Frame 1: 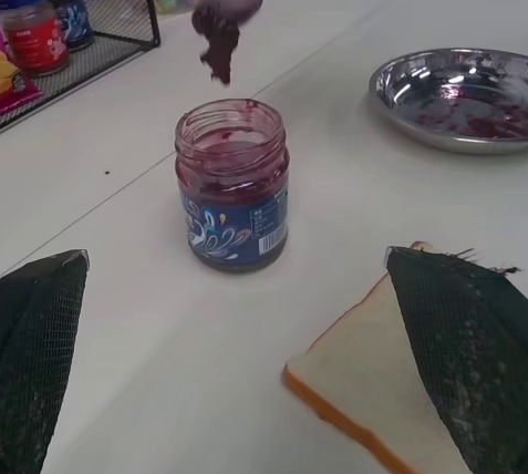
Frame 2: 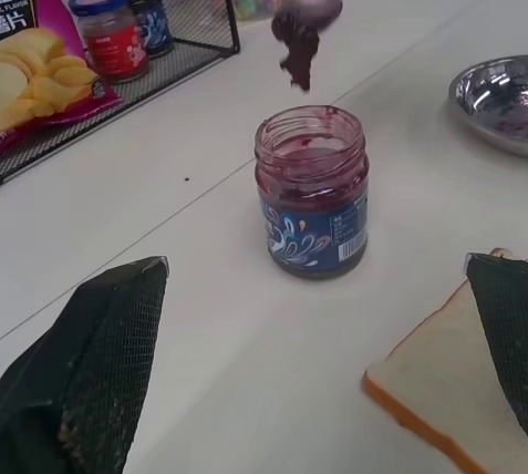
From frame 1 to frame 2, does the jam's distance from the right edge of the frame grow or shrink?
shrink

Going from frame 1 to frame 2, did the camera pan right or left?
left

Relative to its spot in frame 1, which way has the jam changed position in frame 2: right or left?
right

